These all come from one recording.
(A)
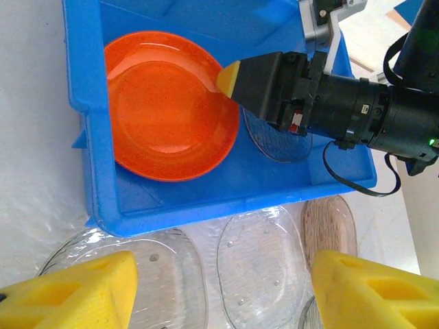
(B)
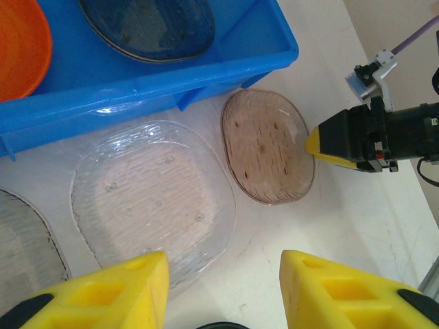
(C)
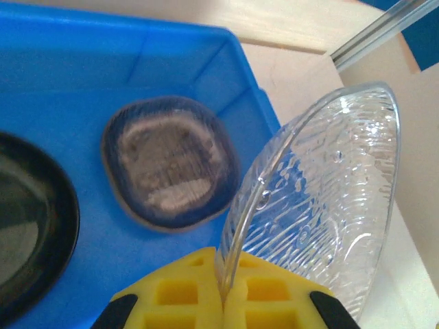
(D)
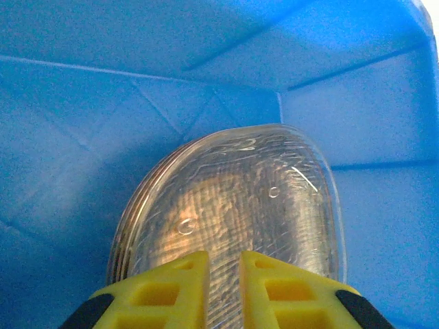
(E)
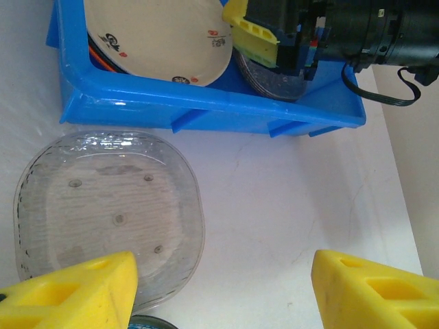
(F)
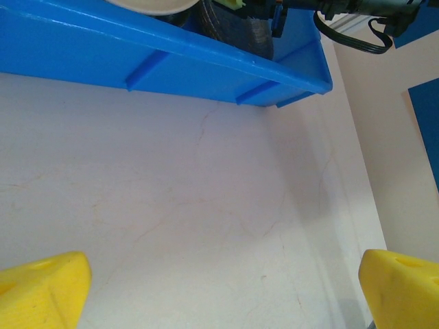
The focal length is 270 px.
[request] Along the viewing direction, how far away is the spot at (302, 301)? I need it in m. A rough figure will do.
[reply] About 0.36 meters.
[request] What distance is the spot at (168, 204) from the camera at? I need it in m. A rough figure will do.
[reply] About 0.25 meters.
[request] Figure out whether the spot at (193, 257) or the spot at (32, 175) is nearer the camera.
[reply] The spot at (32, 175).
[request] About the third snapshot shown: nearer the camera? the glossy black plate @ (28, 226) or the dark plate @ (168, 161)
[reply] The glossy black plate.
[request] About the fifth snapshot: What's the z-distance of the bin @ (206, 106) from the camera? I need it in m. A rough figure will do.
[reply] About 0.19 meters.
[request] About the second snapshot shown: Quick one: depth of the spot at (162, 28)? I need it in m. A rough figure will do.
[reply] About 0.28 meters.
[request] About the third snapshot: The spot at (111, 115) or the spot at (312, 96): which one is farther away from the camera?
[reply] The spot at (312, 96).
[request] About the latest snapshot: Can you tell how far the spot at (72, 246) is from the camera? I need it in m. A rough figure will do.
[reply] About 0.19 meters.
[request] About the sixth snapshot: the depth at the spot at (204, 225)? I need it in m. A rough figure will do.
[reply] About 0.27 meters.
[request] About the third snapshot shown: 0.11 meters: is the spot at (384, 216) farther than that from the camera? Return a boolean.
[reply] True
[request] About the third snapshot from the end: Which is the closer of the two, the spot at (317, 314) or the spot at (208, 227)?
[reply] The spot at (317, 314).
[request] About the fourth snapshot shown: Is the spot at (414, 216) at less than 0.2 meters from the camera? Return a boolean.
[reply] True
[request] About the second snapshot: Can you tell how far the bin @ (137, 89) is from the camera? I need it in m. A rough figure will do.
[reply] About 0.17 meters.
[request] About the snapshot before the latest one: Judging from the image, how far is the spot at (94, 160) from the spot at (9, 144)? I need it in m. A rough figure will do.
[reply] About 0.06 meters.
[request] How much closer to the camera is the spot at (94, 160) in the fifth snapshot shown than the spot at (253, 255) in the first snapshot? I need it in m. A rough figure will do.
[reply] 0.11 meters.
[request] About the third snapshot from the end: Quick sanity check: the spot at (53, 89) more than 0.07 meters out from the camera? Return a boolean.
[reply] True
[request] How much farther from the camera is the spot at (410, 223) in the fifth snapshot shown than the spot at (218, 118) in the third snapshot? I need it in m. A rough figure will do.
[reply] 0.37 meters.
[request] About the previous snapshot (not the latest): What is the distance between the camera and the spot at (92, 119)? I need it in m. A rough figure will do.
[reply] About 0.21 meters.
